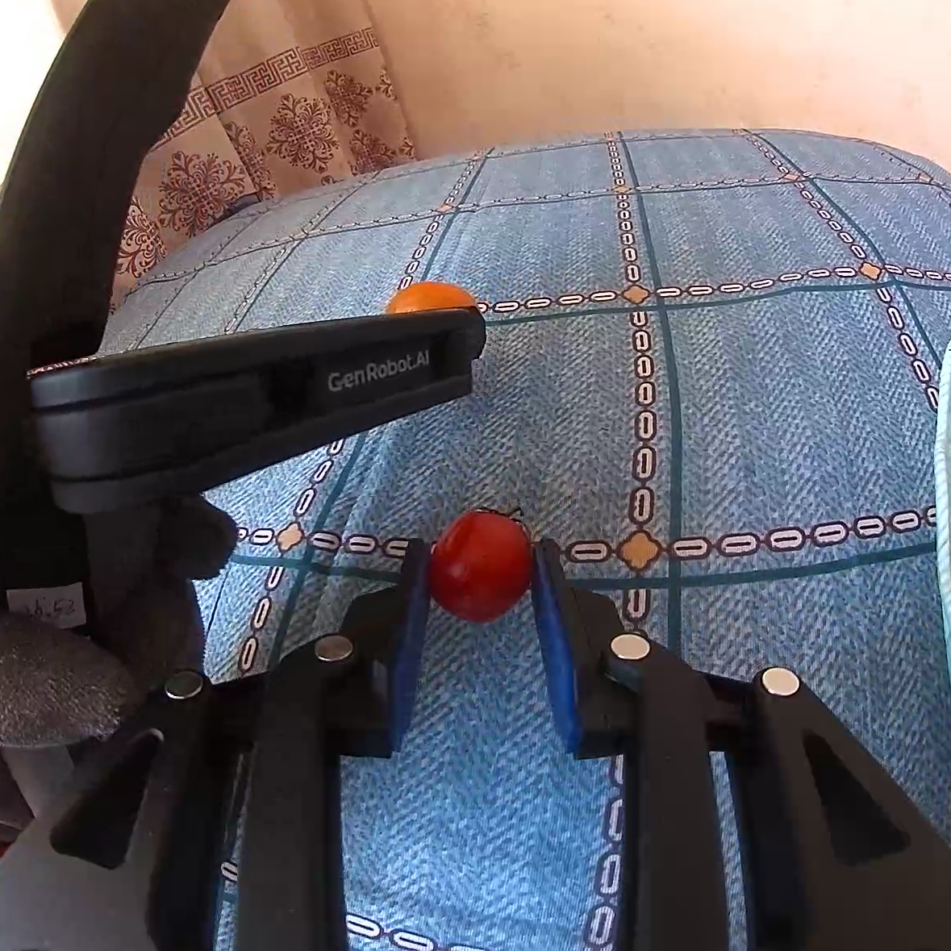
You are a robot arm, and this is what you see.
Would a 1 cm slot accommodate the red fruit at pixel (480, 563) widthwise? Write 1 for yes and 0 for no. Answer: 0
